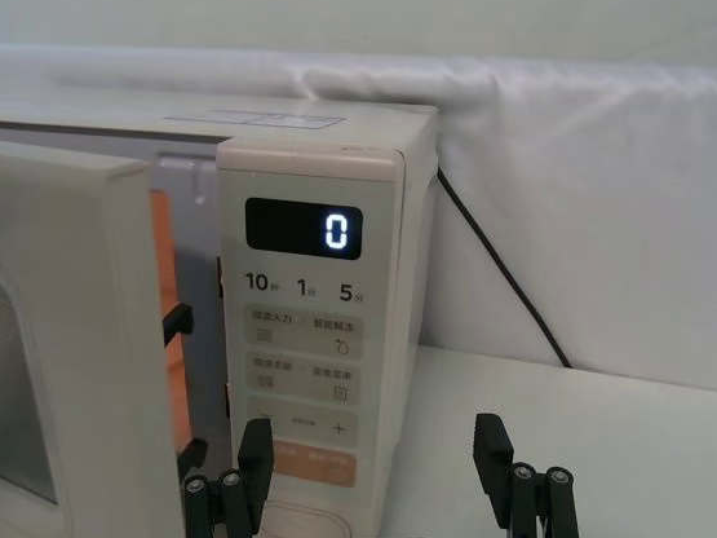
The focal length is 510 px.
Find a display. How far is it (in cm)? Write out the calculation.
Location: (302, 225)
Edge pixels: (245, 223), (361, 234)
Apparent size = sqrt((361 - 245)**2 + (234 - 223)**2) = 117 px
Actual size ~ 5.2 cm
Depth = focal length * actual size / apparent size = 510 * 5.2 / 117 = 22.7 cm
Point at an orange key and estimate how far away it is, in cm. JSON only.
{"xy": [310, 470], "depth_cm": 26.7}
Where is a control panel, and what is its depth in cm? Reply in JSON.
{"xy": [308, 338], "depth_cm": 23.9}
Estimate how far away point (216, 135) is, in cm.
22.6
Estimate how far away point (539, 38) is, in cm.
52.8
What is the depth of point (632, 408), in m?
0.471
